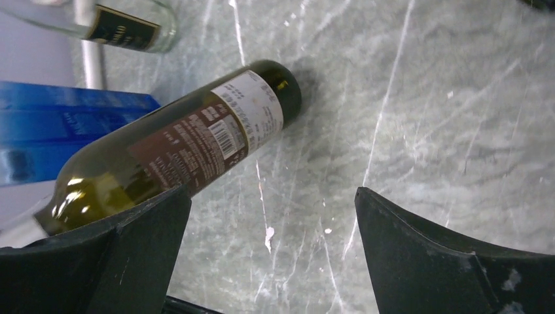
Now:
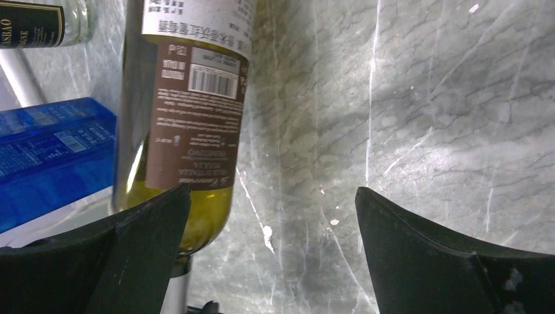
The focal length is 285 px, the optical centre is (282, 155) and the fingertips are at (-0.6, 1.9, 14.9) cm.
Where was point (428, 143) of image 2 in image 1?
[409, 179]
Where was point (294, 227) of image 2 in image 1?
[294, 231]
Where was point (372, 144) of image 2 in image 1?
[369, 173]
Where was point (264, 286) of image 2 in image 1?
[253, 283]
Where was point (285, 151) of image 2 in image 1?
[302, 167]
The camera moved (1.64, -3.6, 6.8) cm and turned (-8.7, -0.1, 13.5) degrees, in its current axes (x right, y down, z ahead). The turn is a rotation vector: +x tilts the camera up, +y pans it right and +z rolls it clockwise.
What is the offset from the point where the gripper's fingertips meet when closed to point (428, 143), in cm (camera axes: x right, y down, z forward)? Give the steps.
Match in image 1: (409, 179)
Lens distortion: small
Corrected for the turn = (409, 179) rotated by (8.7, 0.1, -13.5) degrees = (407, 105)
Parallax in y = 105 − 143 = -38 px
Pixels from centre = 105 − 155 = -50 px
Depth = (focal length × move down − pixels from centre × move ahead) / parallax = (285 × (-3.6) − (-50) × 6.8) / (-38) = (-1026 − (-340)) / (-38) = -686 / (-38) = 18.1 cm
Right of the camera = (x − centre x) × depth / focal length = (428 − 282) × 18.1 / 285 = 9.3 cm
Down from the camera = (y − centre y) × depth / focal length = (143 − 155) × 18.1 / 285 = -0.8 cm
Offset = (right, down, depth) − fingertips = (9.3, -0.8, 18.1) − (-0.6, 1.9, 14.9) = (9.9, -2.7, 3.2) cm
If I closed now, would that point be between the fingertips? no
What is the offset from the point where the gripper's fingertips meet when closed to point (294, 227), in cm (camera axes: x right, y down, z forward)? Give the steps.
Match in image 1: (294, 231)
Lens distortion: small
Corrected for the turn = (294, 231) rotated by (8.7, 0.1, -13.5) degrees = (306, 182)
Parallax in y = 182 − 227 = -45 px
Pixels from centre = 182 − 155 = 27 px
Depth = (focal length × move down − pixels from centre × move ahead) / parallax = (285 × (-3.6) − 27 × 6.8) / (-45) = (-1026 − 183.6) / (-45) = -1209.6 / (-45) = 26.9 cm
Right of the camera = (x − centre x) × depth / focal length = (294 − 282) × 26.9 / 285 = 1.1 cm
Down from the camera = (y − centre y) × depth / focal length = (227 − 155) × 26.9 / 285 = 6.8 cm
Offset = (right, down, depth) − fingertips = (1.1, 6.8, 26.9) − (-0.6, 1.9, 14.9) = (1.7, 4.9, 12.0) cm
If I closed now, would that point be between the fingertips? no
